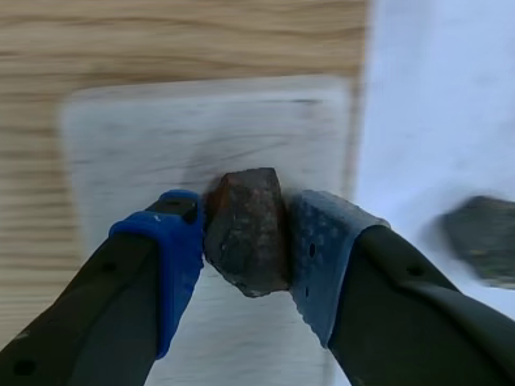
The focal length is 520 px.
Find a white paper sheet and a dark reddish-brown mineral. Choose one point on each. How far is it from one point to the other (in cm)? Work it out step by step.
White paper sheet: at (492, 64), depth ~ 11.5 cm
Dark reddish-brown mineral: at (245, 241), depth ~ 13.1 cm
Difference across the image ~ 6.8 cm
Depth difference = 13.1 - 11.5 = 1.6 cm
Total distance = sqrt(difference across the image**2 + depth difference**2) = sqrt(6.8**2 + 1.6**2) = 7.0 cm
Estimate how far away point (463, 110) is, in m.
0.120
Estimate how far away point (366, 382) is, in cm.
11.0
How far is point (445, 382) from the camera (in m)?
0.085
